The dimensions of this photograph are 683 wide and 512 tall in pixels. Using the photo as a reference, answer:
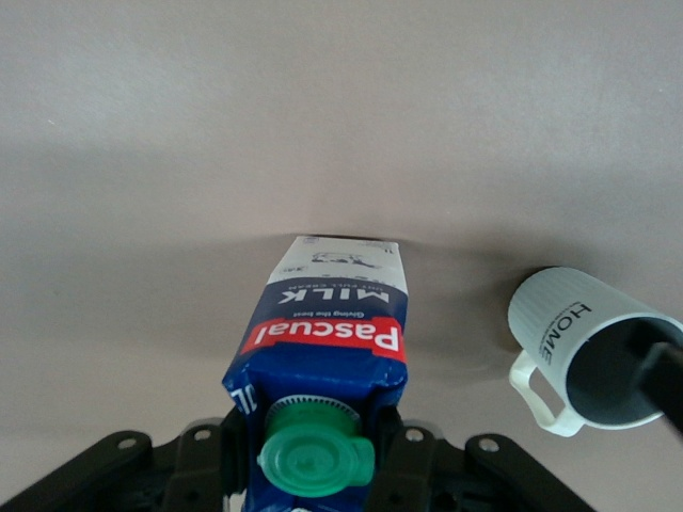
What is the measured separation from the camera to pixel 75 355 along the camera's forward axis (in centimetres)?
34.9

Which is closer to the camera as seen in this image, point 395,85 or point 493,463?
point 493,463

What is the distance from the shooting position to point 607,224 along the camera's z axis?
1.044ft

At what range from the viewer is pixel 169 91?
289 millimetres

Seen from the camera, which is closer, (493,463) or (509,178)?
(493,463)

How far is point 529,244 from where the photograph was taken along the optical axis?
323 millimetres

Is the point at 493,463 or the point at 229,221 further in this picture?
the point at 229,221

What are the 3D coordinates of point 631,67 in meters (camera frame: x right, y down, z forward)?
(0.200, -0.134, 0.286)

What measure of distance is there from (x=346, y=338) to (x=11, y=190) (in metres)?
0.31

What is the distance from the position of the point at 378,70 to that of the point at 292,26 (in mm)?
65

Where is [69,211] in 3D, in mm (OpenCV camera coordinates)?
(-210, -37, 313)

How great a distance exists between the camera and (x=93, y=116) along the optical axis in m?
0.29

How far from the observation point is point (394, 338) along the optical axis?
0.14m

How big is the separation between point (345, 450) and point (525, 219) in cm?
25.6

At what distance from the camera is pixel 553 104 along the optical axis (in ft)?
0.96

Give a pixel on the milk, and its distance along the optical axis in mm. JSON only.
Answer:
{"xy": [326, 351], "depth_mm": 132}

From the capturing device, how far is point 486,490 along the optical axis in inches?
3.99

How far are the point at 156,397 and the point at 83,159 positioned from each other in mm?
206
